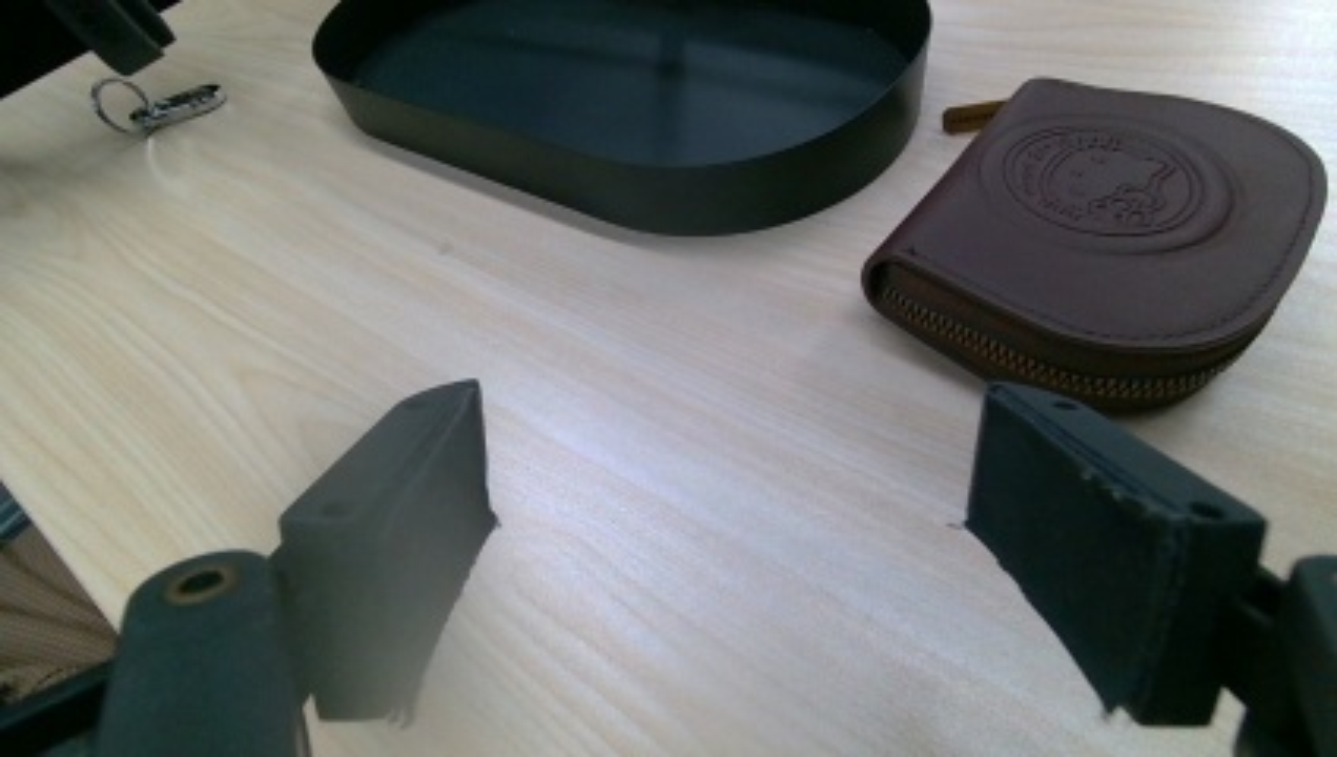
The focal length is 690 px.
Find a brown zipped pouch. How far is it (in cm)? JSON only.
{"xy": [1105, 238], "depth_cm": 17.1}
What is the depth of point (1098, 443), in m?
0.078
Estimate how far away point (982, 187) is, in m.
0.189
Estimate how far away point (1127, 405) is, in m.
0.163
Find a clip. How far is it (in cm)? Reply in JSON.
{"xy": [159, 105], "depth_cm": 36.7}
